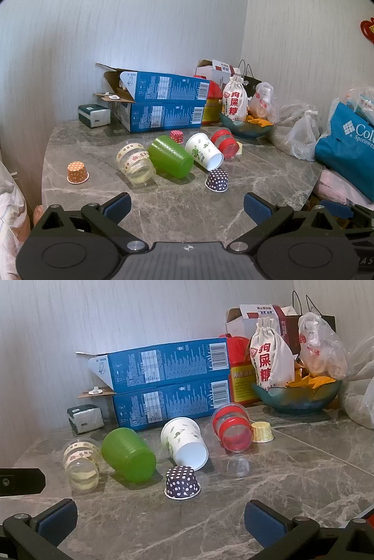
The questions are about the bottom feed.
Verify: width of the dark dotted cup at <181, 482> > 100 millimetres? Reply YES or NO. NO
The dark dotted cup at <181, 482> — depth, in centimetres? Its depth is about 32.7 centimetres.
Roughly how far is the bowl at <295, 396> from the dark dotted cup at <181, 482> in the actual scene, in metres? Straight line: 0.356 metres.
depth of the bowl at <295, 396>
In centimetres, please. Around 51.4 centimetres.
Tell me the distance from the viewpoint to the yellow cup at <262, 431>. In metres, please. It's about 0.450 metres away.
